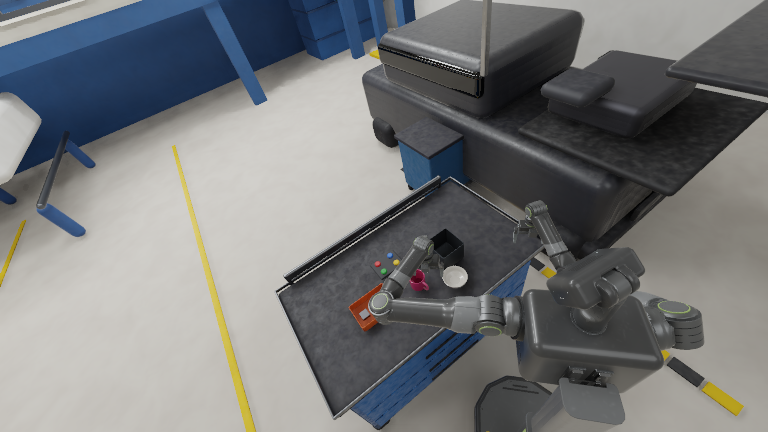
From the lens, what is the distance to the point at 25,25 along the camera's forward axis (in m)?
3.954

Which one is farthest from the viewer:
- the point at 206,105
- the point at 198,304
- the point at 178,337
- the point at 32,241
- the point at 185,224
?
the point at 206,105

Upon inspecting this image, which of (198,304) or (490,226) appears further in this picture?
(198,304)

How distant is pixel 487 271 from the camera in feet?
5.305

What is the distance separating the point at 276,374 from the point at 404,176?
95.61 inches

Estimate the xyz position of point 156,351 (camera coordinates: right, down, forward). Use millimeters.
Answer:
(-2058, 1226, 2723)

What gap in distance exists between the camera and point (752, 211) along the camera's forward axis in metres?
2.496

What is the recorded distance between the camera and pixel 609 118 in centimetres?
195.0

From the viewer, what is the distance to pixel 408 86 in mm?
3191

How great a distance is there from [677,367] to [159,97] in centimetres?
915.5

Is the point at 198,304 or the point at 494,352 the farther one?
the point at 198,304

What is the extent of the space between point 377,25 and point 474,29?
406.6 centimetres

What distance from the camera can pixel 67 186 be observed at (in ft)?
17.380

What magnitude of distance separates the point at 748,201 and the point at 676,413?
80.88 inches

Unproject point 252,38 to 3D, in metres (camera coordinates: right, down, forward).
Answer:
(-3.111, -4.200, 7.120)

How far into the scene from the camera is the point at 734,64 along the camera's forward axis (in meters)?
1.258

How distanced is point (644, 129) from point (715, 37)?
0.705 meters

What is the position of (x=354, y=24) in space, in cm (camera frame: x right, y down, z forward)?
(-61.3, -398.3, 625.8)

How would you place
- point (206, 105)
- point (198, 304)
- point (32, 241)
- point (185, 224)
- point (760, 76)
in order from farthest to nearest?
point (206, 105) → point (32, 241) → point (185, 224) → point (198, 304) → point (760, 76)

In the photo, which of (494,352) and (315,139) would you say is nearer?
(494,352)

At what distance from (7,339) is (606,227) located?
5.820 m

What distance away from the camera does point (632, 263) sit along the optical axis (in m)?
0.650

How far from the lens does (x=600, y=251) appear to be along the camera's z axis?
28.25 inches
